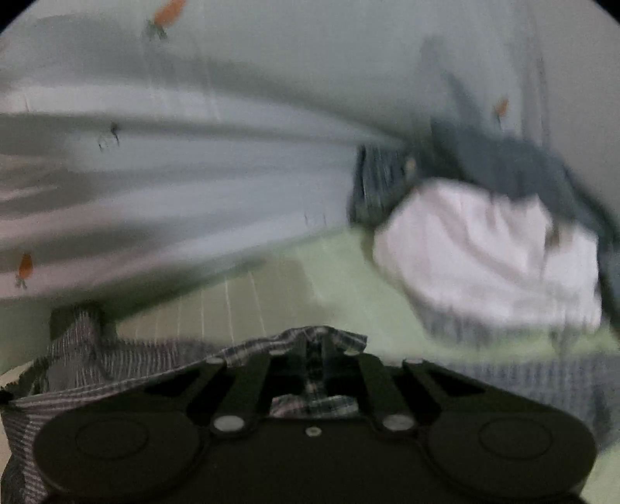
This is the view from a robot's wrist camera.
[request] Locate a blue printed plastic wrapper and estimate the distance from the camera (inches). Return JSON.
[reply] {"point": null, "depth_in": null}
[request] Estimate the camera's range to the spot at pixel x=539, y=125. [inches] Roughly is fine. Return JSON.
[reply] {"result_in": 14}
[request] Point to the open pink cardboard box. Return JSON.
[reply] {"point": null}
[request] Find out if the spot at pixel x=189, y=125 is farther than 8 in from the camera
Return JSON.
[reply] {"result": true}
